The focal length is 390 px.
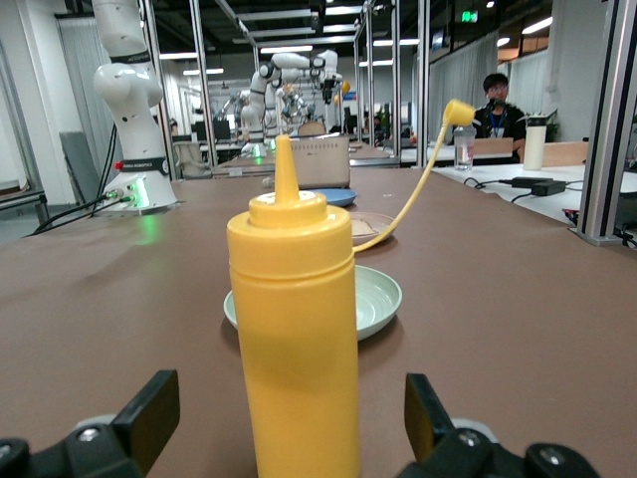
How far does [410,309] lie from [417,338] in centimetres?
6.4

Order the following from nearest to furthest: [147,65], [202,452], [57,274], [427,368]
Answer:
[202,452]
[427,368]
[57,274]
[147,65]

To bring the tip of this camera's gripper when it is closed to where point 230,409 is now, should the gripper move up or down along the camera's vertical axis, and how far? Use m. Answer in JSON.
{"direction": "down", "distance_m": 0.072}

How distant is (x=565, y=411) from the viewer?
0.277m

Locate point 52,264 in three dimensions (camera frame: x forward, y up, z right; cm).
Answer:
(67.5, -4.2, -47.6)

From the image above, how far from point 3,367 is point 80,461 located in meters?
0.376

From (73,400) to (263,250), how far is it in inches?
10.62

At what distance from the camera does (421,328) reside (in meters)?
0.402

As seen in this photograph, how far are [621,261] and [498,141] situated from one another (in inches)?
82.69

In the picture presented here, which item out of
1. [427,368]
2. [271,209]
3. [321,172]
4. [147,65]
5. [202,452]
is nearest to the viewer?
[271,209]

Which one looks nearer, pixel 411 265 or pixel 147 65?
pixel 411 265

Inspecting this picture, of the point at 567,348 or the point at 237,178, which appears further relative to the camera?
the point at 237,178

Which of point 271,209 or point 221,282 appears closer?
point 271,209

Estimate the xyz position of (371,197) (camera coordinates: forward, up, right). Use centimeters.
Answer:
(113.2, 12.6, 14.8)

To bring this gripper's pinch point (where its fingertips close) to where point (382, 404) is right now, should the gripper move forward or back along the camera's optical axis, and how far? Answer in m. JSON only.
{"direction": "forward", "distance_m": 0.130}

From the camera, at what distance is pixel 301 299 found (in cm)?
16.9

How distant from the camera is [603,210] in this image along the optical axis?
631mm

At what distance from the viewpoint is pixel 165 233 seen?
0.848 metres

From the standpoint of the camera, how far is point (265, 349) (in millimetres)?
179

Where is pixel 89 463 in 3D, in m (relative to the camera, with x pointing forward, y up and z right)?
(0.095, -0.055, -0.058)

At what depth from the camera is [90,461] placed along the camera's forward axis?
0.095m

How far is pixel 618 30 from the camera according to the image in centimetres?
56.2

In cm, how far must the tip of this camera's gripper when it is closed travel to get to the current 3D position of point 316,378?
2.5

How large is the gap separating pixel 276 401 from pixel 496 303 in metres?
0.342

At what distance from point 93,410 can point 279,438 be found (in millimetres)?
194

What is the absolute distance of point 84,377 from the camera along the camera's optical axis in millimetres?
347

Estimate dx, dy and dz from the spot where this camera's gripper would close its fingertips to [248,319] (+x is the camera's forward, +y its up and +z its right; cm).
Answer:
(1.4, 2.4, -2.3)
